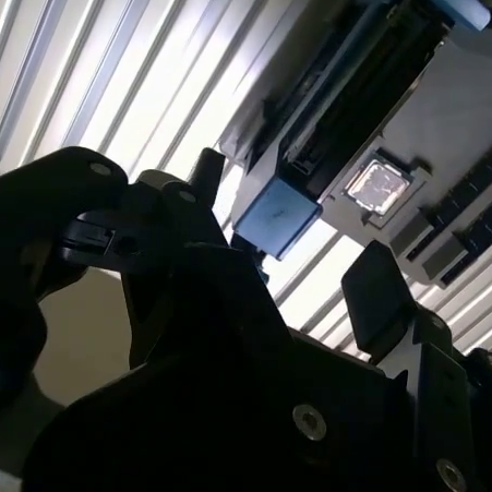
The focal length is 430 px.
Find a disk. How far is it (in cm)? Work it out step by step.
Location: (276, 214)
Opposite edges: (256, 245), (298, 191)
Span in the image = sqrt((298 - 256)^2 + (245 - 191)^2) = 68 px
True span ≈ 2.5 cm
Distance from the camera = focal length * true span / span in the image = 430 * 2.5 / 68 = 15.8 cm
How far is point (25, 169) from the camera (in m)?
0.087
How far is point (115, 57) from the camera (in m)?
0.271
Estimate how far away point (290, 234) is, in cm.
15.3
